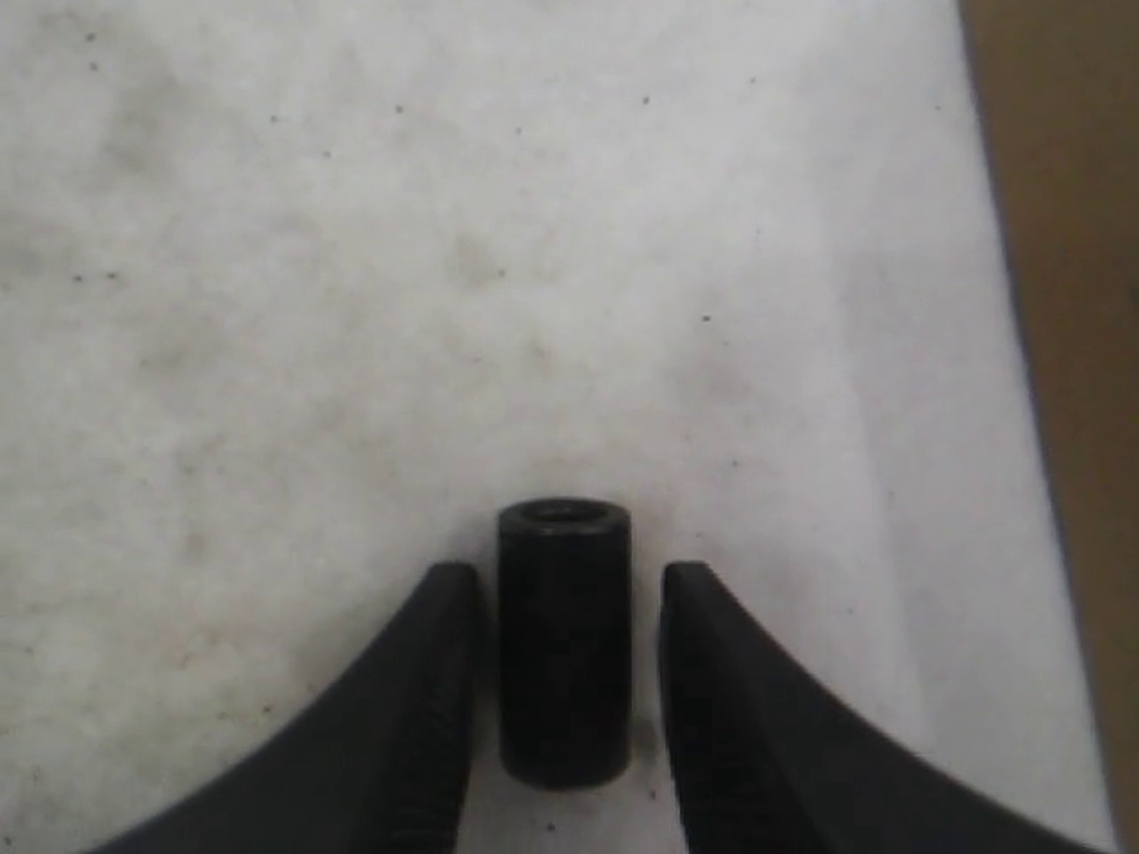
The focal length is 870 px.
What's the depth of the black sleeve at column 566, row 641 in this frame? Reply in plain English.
From where the picture was taken, the black sleeve at column 566, row 641 is about 10.2 cm away.
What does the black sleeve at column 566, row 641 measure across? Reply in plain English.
The real-world width of the black sleeve at column 566, row 641 is close to 1.6 cm.
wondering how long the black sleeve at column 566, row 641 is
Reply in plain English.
In real life, the black sleeve at column 566, row 641 is about 3.5 cm long.
